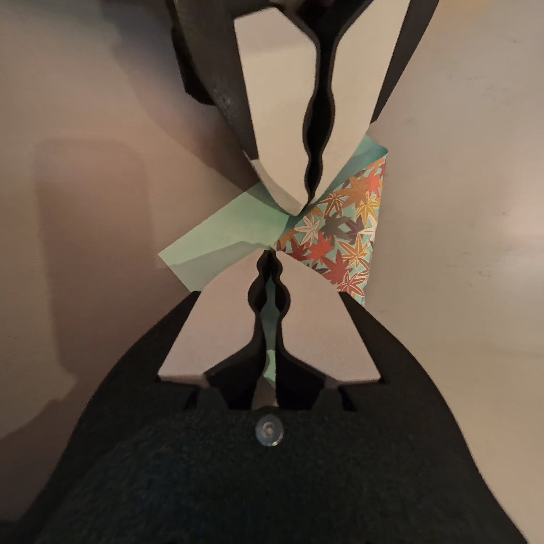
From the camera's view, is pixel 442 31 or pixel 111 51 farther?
pixel 442 31

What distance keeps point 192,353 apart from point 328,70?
0.354 feet

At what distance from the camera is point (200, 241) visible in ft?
0.449

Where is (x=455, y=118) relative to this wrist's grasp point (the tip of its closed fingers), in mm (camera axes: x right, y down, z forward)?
(145, -110, 37)

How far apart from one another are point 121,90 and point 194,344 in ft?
0.473

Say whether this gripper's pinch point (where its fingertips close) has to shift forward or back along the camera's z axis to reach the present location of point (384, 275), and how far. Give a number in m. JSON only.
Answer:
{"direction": "forward", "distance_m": 0.026}

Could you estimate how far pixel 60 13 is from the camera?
4.57 inches

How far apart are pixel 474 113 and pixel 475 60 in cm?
4.1

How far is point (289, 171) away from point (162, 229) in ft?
0.258

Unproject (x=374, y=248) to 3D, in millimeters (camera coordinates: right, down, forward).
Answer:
(74, -17, 166)

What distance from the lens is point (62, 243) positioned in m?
0.120

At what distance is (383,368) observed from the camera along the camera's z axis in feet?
0.217

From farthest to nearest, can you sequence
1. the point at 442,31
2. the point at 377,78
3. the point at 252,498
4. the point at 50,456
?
the point at 442,31 → the point at 50,456 → the point at 377,78 → the point at 252,498

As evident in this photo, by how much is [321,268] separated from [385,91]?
0.272 ft

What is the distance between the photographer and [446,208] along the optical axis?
18.1 centimetres

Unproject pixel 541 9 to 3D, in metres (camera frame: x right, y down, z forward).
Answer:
(0.234, -0.228, 0.198)

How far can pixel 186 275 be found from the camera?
0.445 ft

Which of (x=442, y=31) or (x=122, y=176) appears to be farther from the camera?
(x=442, y=31)

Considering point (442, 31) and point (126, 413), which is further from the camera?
point (442, 31)

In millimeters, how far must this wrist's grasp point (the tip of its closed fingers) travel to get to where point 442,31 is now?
219

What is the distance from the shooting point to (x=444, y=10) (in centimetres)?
17.4

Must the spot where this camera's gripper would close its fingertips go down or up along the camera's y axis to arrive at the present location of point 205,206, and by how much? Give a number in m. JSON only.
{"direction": "up", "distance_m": 0.028}

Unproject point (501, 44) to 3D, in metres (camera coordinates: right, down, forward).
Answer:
(0.190, -0.188, 0.189)

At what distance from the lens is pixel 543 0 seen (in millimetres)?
198

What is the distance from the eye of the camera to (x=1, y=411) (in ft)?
0.376

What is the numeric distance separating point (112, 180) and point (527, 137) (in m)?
0.326

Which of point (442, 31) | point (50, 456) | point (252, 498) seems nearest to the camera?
point (252, 498)
